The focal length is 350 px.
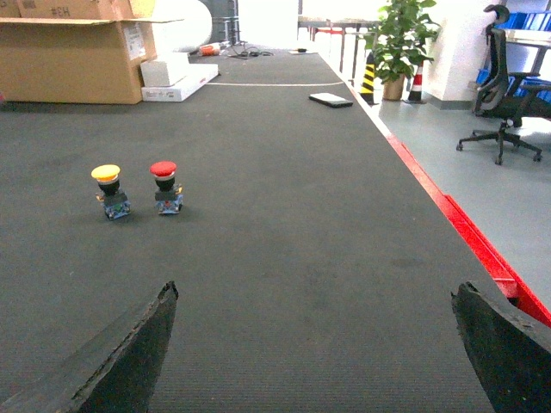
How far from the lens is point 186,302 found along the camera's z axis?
396mm

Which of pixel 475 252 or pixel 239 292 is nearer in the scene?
pixel 239 292

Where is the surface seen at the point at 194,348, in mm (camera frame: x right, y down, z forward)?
(-87, 136, 345)

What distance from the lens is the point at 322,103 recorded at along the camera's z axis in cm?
119.0

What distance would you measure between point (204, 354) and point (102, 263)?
207mm

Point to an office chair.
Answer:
(503, 87)

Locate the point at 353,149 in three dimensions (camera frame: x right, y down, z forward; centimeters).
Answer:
(17.2, -15.1, 82.7)

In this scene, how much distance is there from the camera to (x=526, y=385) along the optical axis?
0.076 meters

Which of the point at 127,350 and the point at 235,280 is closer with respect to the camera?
the point at 127,350

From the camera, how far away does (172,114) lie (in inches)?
42.18

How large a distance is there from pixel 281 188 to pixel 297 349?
35.4cm

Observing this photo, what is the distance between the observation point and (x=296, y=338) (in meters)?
0.356

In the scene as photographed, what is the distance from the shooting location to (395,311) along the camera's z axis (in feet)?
1.267

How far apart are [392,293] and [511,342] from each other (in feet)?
1.136

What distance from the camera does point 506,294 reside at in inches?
16.71

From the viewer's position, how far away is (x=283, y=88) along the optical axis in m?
1.407

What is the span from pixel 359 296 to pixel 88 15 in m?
1.164

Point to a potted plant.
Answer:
(401,35)

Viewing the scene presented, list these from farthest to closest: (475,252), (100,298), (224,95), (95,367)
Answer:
(224,95) → (475,252) → (100,298) → (95,367)
